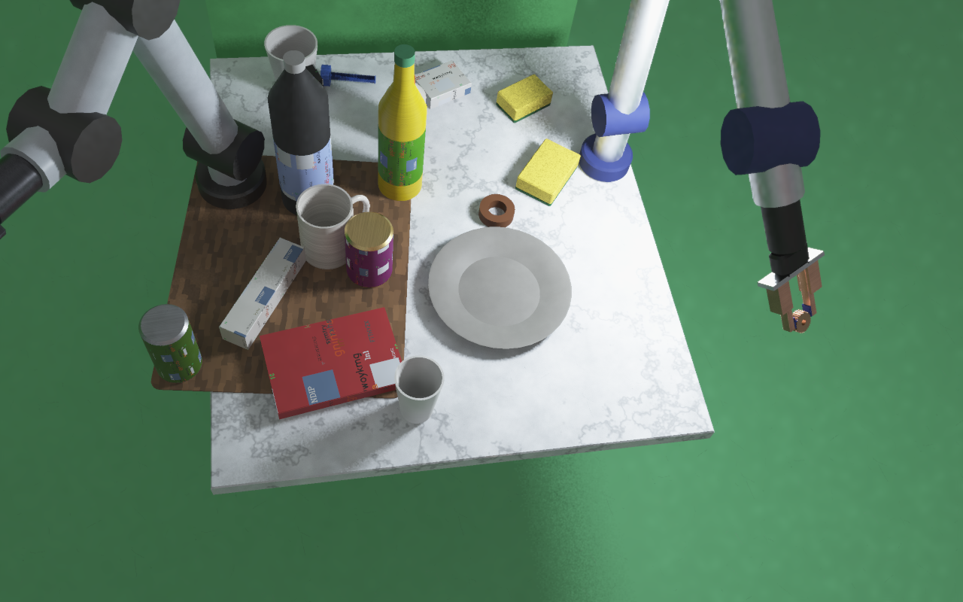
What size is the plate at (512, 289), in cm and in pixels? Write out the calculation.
Actual size ≈ 23.3 cm
Endpoints: (429, 273), (570, 301)
Size in pixels = √((570 - 429)² + (301 - 273)²) = 144 px
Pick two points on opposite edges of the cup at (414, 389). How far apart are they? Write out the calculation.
Actual size ≈ 9.5 cm
Endpoints: (404, 417), (427, 357)
Size in pixels = √((427 - 404)² + (417 - 357)²) = 64 px
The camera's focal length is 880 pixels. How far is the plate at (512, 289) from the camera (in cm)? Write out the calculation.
Distance from the camera = focal length · actual size / size in pixels = 880 · 23.3 / 144 = 142.4 cm
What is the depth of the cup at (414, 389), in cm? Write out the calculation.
Distance from the camera = focal length · actual size / size in pixels = 880 · 9.5 / 64 = 130.6 cm
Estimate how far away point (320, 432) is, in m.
1.284
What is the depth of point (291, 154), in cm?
134.8
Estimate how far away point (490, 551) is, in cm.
196.0
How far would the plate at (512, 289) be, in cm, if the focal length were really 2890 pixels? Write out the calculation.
Distance from the camera = focal length · actual size / size in pixels = 2890 · 23.3 / 144 = 467.6 cm
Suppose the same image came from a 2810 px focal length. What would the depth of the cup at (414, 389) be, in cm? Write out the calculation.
Distance from the camera = focal length · actual size / size in pixels = 2810 · 9.5 / 64 = 417.1 cm
